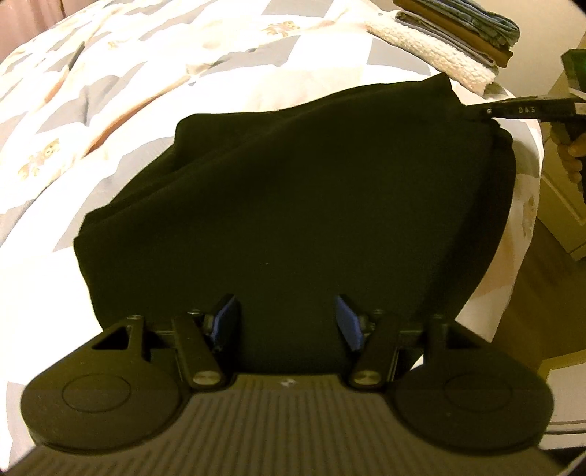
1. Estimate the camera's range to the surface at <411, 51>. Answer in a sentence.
The distance between the camera and the surface at <411, 51> comes out to 42.4 centimeters.
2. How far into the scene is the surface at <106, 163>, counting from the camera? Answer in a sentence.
The surface at <106, 163> lies at roughly 25.5 centimeters from the camera.
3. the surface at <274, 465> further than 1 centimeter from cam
Yes
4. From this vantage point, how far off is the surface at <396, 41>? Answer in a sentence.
Along the camera's viewing axis, the surface at <396, 41> is 42.8 centimeters out.
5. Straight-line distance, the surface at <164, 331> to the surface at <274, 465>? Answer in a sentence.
Going straight from the surface at <164, 331> to the surface at <274, 465> covers 6.5 centimeters.
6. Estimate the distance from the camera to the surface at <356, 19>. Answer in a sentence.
The range from the camera to the surface at <356, 19> is 47.5 centimeters.
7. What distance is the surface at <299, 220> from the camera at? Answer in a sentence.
The depth at the surface at <299, 220> is 17.1 centimeters.
